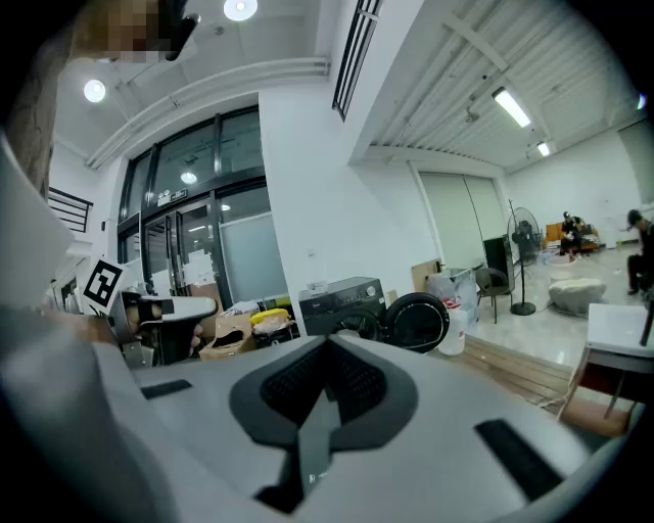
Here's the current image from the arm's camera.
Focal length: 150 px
- Estimate the distance between the camera and point (252,219). Tell me briefly.
- Point (252,219) sits about 6.8 ft away.
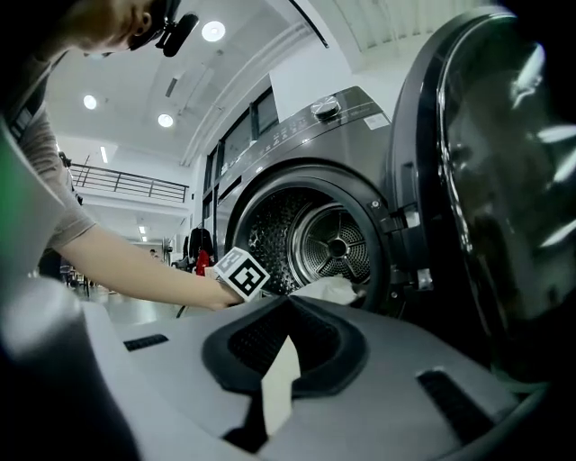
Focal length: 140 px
- Estimate the distance between the camera and point (176,194). Tell me briefly.
- Point (176,194) sits about 12.7 ft away.
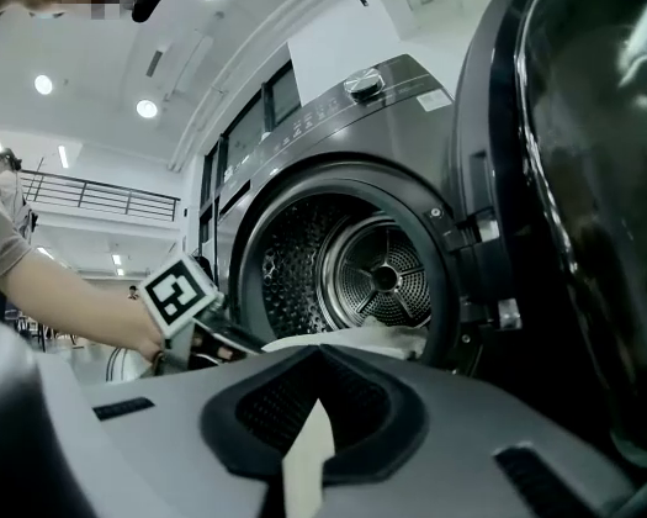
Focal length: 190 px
- Estimate the distance between the camera and point (264,117). Tell me briefly.
- Point (264,117) sits about 8.3 ft away.
